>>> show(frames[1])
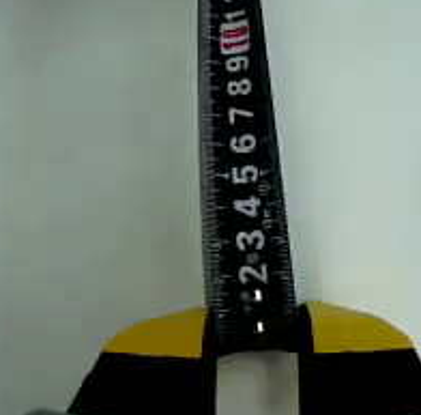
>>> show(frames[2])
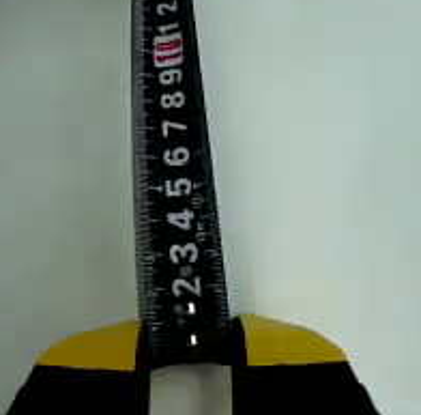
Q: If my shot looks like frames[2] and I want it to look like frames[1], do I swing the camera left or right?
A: left
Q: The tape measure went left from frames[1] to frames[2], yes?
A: yes
